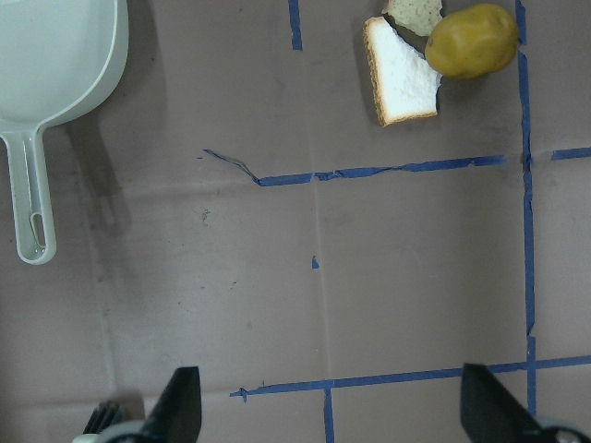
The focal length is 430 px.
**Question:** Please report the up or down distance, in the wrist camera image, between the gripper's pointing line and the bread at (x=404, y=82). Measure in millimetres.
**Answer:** Up by 168 mm.

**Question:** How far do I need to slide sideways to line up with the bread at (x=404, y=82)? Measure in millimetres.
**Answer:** Right by 98 mm.

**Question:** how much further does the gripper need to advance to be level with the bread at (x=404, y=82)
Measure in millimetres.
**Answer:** Around 302 mm.

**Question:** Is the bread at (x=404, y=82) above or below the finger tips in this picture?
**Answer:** Above.

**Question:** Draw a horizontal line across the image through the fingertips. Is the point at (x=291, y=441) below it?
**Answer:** Yes.

